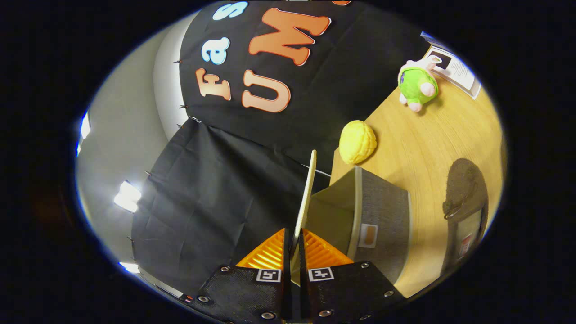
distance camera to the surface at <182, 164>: 36.2 inches
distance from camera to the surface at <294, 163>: 41.4 inches
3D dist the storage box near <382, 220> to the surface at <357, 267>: 6.2 inches
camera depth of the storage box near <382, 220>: 7.2 inches
